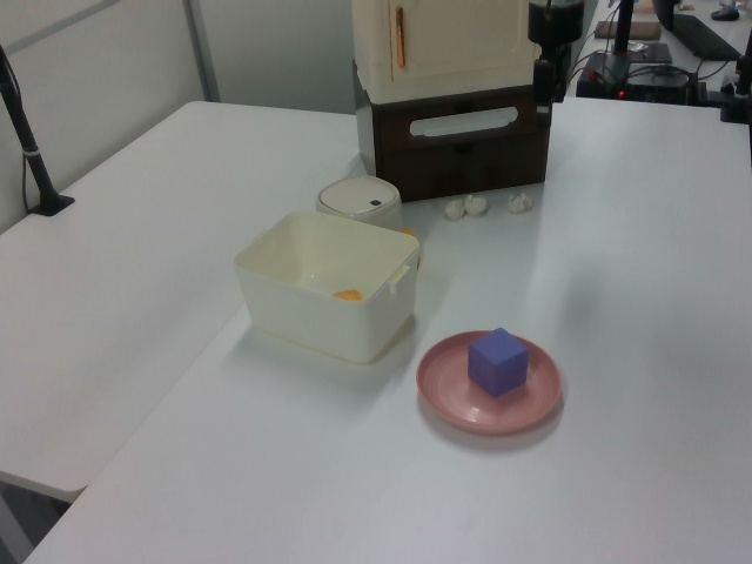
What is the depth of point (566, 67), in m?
1.064
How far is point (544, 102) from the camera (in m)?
1.004
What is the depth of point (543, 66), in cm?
98.0
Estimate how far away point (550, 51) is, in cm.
99.4
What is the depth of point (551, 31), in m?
0.979
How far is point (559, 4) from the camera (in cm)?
94.9
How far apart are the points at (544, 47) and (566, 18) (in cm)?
4.8
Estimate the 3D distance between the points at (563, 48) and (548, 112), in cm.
9.5
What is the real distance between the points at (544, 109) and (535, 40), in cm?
9.7
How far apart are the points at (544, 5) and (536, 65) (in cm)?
7.9
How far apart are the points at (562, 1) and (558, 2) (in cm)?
0.5
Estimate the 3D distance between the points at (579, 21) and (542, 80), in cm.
9.3
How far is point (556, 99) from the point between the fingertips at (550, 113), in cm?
4.4
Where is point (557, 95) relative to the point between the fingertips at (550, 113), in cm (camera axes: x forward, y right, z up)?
2.5, 1.7, 3.3
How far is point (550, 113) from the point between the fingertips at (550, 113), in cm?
5.4
